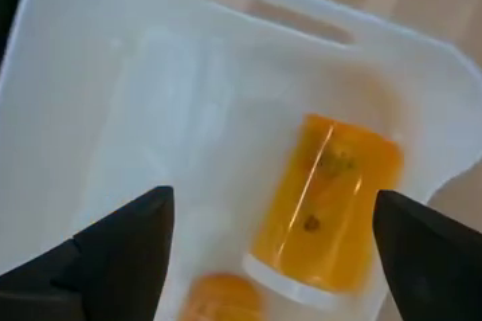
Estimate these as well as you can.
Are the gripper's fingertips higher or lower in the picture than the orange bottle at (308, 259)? higher
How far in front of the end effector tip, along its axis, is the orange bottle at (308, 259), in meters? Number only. 0.060
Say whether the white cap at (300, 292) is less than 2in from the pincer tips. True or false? false
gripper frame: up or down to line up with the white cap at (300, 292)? down
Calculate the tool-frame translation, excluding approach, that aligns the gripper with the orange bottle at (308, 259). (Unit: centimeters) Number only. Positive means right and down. [2.0, 5.9]
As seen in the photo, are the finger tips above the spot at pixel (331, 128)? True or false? false
